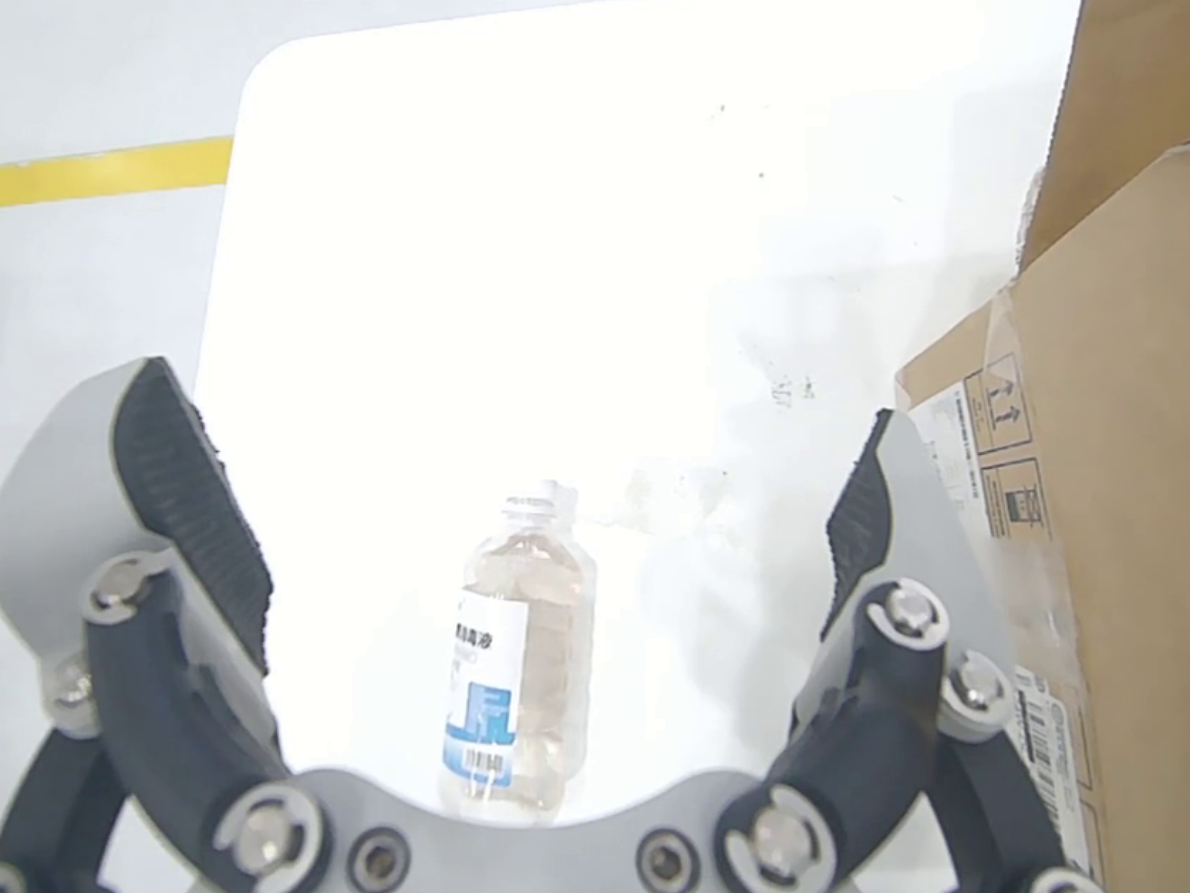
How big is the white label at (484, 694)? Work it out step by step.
Real span ≈ 8.9 cm
Edge pixels: (476, 781), (493, 599)
Apparent span = √((493 - 476)² + (781 - 599)²) = 183 px
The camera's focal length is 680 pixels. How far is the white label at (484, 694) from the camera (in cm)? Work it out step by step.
Depth = focal length · real span / apparent span = 680 · 8.9 / 183 = 33.1 cm
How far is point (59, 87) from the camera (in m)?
1.425
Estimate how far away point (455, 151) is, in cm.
48.4
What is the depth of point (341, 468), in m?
0.453
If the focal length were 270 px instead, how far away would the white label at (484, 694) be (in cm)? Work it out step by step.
Depth = focal length · real span / apparent span = 270 · 8.9 / 183 = 13.1 cm
